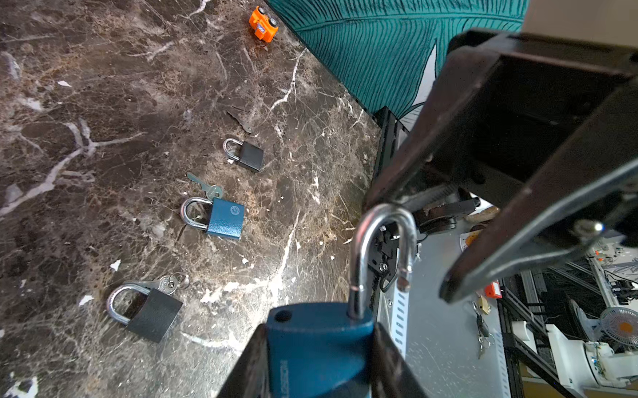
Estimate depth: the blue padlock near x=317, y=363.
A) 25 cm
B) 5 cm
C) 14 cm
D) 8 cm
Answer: D
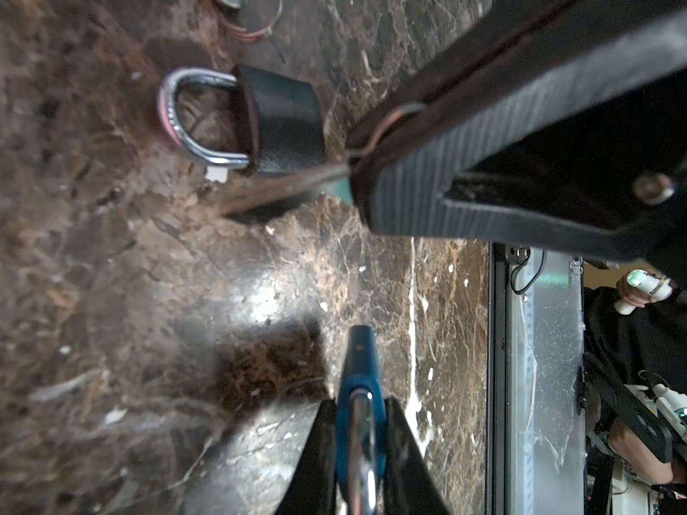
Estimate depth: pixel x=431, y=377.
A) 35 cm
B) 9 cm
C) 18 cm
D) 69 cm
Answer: C
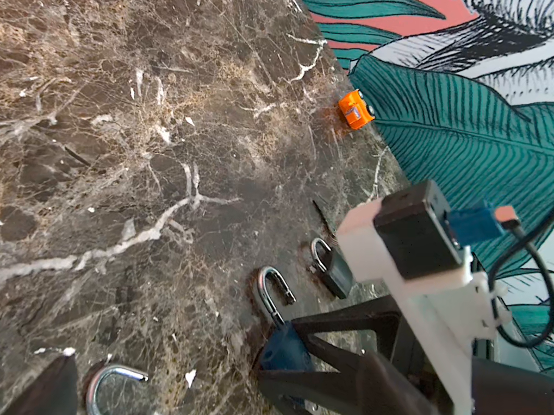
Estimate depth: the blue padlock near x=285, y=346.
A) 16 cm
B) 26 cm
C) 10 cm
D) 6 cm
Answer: B
